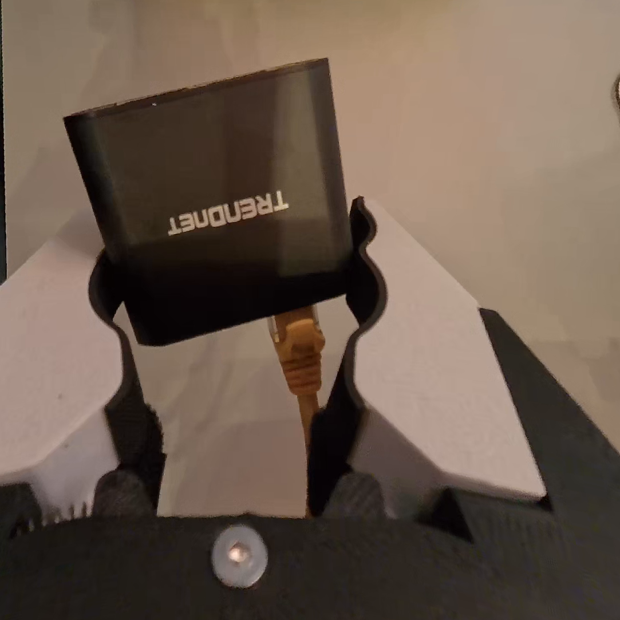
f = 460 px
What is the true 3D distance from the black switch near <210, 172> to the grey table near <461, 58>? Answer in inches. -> Approximately 13 in.
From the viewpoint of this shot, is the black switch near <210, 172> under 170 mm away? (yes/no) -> Yes.
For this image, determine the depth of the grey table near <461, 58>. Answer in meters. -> Somewhere near 0.35 m.
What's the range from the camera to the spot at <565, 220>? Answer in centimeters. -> About 36 cm from the camera.
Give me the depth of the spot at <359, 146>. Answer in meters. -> Maybe 0.32 m.
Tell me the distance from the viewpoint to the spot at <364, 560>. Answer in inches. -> 2 in from the camera.
